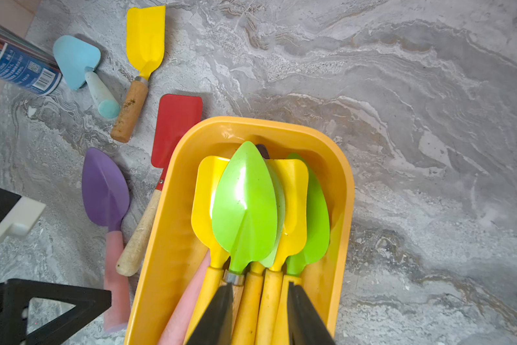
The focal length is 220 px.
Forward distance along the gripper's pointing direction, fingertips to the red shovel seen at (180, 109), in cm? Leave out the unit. 21.7
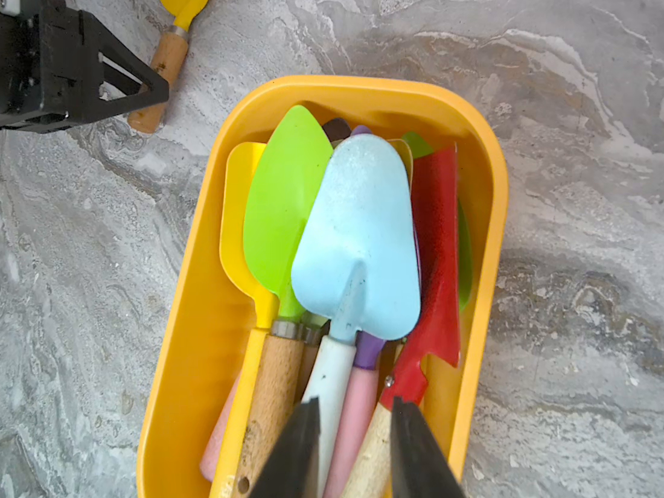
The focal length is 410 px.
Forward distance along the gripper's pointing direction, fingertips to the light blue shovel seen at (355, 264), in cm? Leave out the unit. 11.1
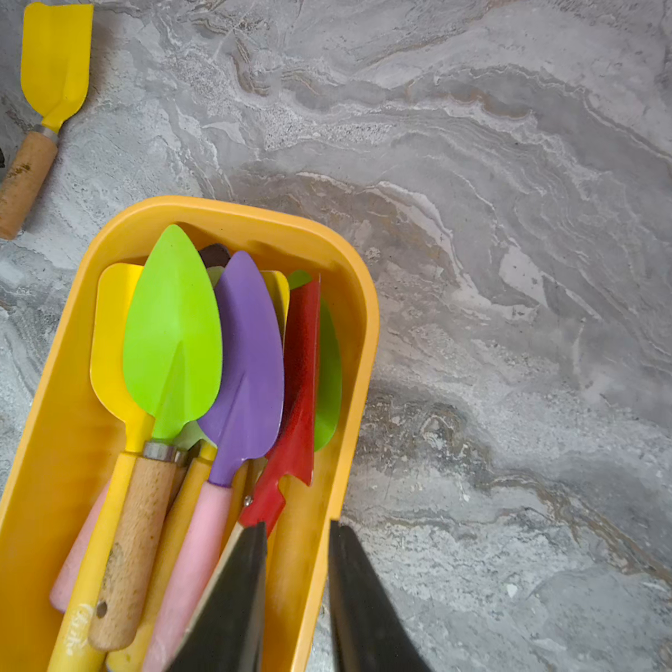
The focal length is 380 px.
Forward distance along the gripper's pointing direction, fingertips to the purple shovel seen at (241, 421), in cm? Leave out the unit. 9.2
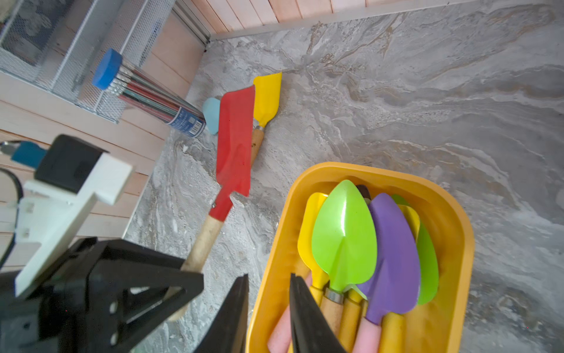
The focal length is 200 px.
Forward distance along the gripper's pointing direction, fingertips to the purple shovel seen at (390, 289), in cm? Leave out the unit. 5.6
